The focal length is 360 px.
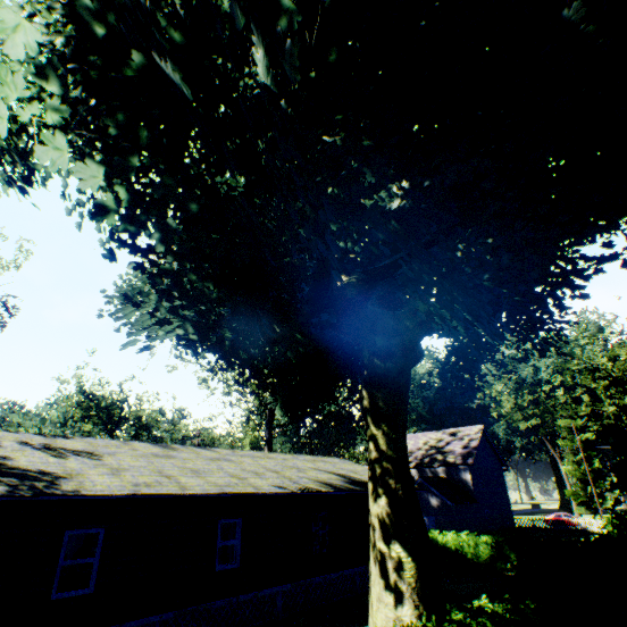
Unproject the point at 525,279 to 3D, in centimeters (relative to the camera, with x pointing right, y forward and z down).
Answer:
(439, 777, -68)

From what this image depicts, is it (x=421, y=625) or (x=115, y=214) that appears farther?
(x=421, y=625)

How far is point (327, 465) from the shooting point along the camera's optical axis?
22.1 metres

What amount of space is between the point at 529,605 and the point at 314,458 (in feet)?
50.0

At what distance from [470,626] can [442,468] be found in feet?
114

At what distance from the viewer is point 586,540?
1830cm

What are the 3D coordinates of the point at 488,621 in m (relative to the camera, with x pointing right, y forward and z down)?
(3.97, 8.07, 6.99)

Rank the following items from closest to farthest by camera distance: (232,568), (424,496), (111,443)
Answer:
(232,568), (111,443), (424,496)

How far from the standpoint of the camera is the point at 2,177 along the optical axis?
35.8ft

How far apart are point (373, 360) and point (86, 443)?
11874 mm

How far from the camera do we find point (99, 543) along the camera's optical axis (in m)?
10.1

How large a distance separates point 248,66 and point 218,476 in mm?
13206

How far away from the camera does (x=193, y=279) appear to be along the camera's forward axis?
23.8 ft

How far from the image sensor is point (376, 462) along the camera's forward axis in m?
11.2

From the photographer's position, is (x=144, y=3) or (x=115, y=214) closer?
(x=144, y=3)

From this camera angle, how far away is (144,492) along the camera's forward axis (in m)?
10.3

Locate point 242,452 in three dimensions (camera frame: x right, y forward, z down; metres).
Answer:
(-3.96, 19.75, 7.76)

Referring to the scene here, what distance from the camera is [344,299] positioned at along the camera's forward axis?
927 centimetres

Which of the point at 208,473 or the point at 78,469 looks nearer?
the point at 78,469

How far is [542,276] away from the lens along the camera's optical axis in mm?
13225

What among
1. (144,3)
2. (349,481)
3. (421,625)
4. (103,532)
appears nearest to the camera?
(144,3)

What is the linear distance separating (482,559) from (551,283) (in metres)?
16.9

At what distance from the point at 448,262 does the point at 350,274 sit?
3.02 metres
